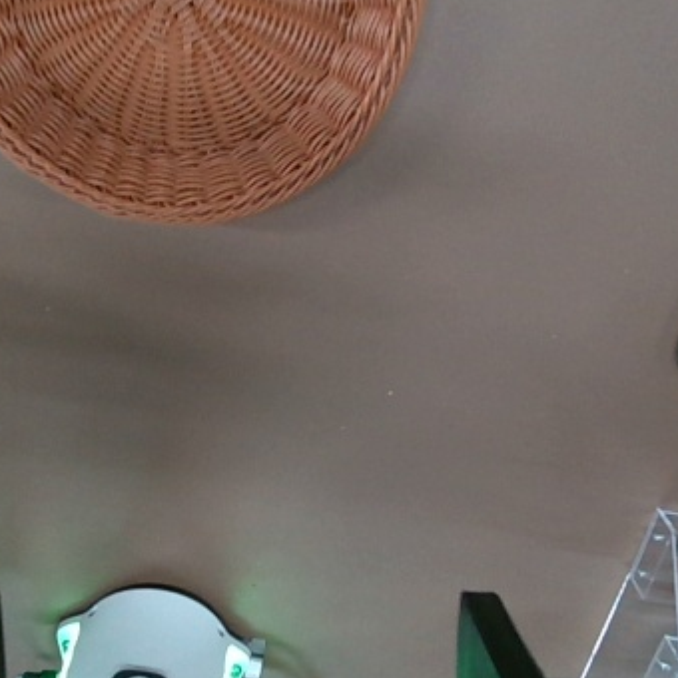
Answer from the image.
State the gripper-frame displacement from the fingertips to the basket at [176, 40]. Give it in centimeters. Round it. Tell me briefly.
6cm to the left, 19cm up and 36cm forward, gripper frame.
